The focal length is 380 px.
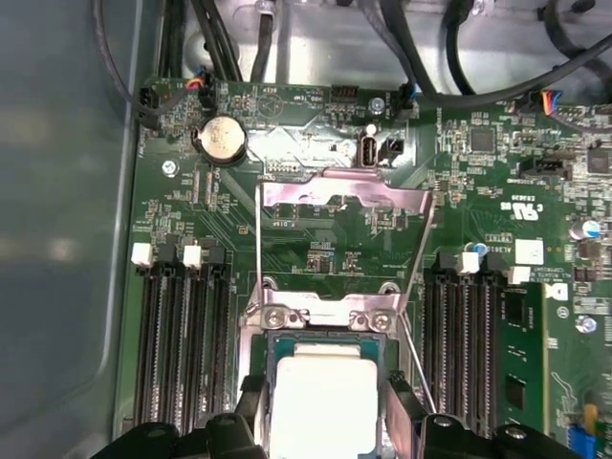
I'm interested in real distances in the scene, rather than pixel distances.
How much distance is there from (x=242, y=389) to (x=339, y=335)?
0.048m

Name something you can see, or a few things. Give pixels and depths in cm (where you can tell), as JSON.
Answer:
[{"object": "cpu cover", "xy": [316, 194]}, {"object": "coin battery", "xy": [221, 141], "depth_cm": 17.0}]

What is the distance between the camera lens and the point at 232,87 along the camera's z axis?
0.587ft

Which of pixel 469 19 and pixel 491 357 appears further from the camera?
pixel 469 19

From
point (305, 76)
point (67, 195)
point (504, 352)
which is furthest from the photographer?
point (305, 76)

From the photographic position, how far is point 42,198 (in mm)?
115

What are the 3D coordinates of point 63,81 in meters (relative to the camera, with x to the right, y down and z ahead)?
(-0.079, -0.050, 0.123)

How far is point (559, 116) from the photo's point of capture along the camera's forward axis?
184mm

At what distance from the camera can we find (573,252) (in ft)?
0.583

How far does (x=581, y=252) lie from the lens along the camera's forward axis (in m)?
0.177

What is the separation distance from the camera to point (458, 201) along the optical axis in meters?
0.178

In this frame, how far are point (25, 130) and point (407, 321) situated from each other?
0.513ft

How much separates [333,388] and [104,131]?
0.455 ft

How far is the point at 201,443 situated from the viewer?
0.100 meters

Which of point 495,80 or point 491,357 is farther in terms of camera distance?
point 495,80

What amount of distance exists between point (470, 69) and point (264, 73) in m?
0.109

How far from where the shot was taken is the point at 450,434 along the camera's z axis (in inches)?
3.87

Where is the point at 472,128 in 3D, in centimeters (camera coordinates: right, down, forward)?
(8.1, -5.0, 18.2)
